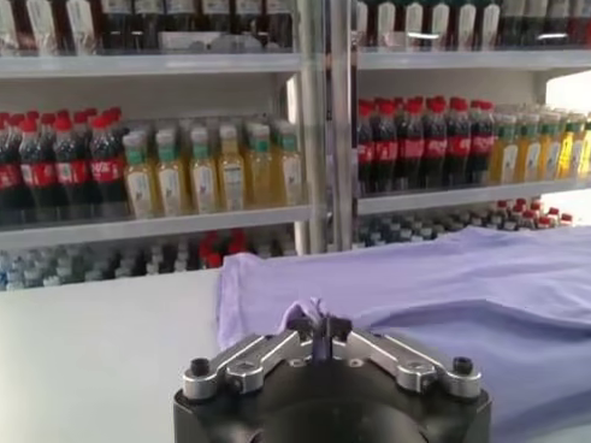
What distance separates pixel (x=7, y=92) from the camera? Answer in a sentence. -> Seen from the camera, pixel (x=7, y=92) lies at a depth of 110.4cm.
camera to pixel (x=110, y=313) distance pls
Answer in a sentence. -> The camera is separated from pixel (x=110, y=313) by 35.5cm.
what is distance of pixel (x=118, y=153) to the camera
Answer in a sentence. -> Measured from the camera, pixel (x=118, y=153) is 88.6cm away.
